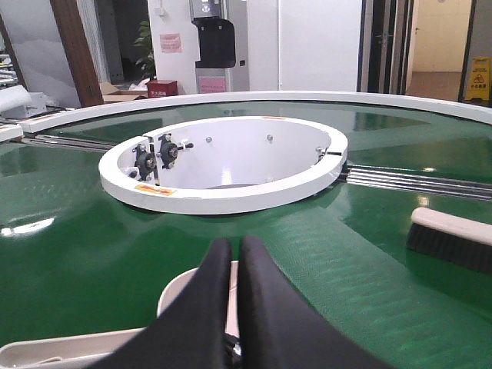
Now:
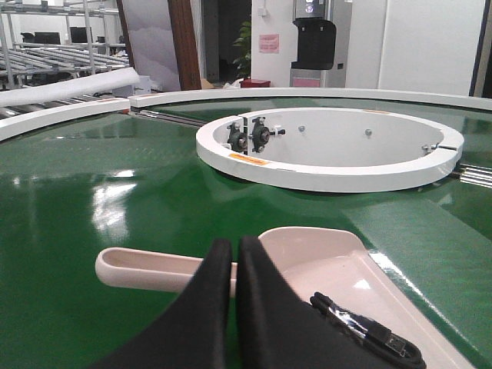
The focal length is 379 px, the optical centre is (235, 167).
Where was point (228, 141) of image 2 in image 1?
[135, 163]
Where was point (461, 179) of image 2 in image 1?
[347, 180]
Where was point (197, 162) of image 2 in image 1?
[103, 195]
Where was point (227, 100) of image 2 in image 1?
[132, 113]
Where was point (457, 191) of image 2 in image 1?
[344, 194]
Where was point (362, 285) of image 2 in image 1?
hidden
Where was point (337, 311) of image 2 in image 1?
[239, 349]
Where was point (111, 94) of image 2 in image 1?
[1, 116]
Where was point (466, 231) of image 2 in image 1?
[351, 235]
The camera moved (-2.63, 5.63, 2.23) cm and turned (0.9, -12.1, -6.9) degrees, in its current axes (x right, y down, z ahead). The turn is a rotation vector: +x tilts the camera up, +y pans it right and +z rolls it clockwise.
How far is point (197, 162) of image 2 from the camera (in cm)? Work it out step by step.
Match in image 1: (103, 195)
Lens distortion: small
Without the rotation = (103, 195) rotated by (-0.9, 12.1, 6.9) degrees = (185, 189)
Disparity in y = 189 - 162 = 27 px
Pixels from centre = 189 - 167 = 22 px
Depth = (focal length * move down - pixels from centre * move ahead) / disparity = (379 * 5.63 - 22 * 2.23) / 27 = (2133.77 - 49.06) / 27 = 2084.71 / 27 = 77.2 cm
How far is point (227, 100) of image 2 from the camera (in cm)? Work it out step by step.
Match in image 1: (132, 113)
Lens distortion: small
Without the rotation = (132, 113) rotated by (-0.9, 12.1, 6.9) degrees = (221, 114)
Disparity in y = 114 - 100 = 14 px
Pixels from centre = 114 - 167 = -53 px
Depth = (focal length * move down - pixels from centre * move ahead) / disparity = (379 * 5.63 - (-53) * 2.23) / 14 = (2133.77 - (-118.19)) / 14 = 2251.96 / 14 = 160.9 cm
